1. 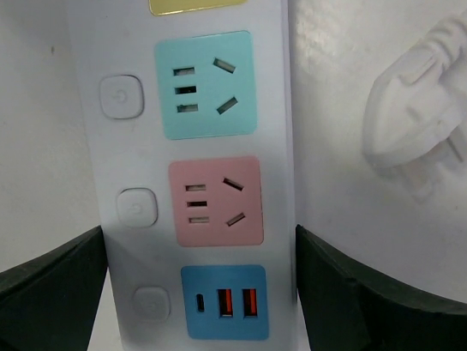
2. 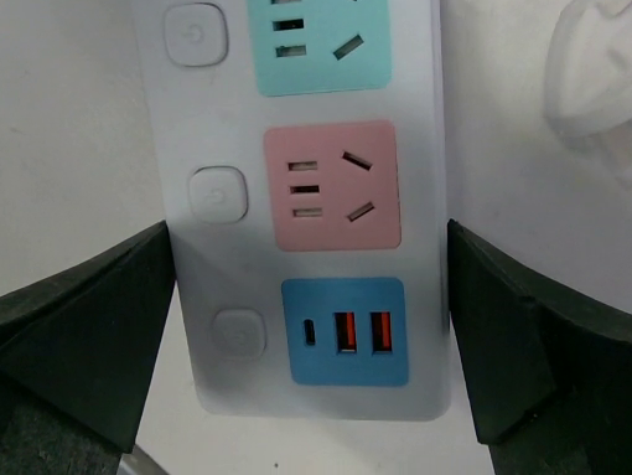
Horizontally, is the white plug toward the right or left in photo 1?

right

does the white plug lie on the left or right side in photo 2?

right

